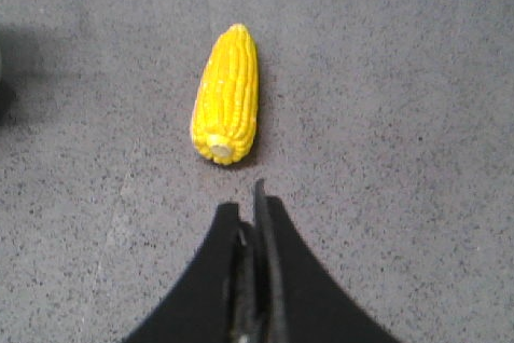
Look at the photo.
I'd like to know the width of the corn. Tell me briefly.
About 4.8 cm, judging by the image.

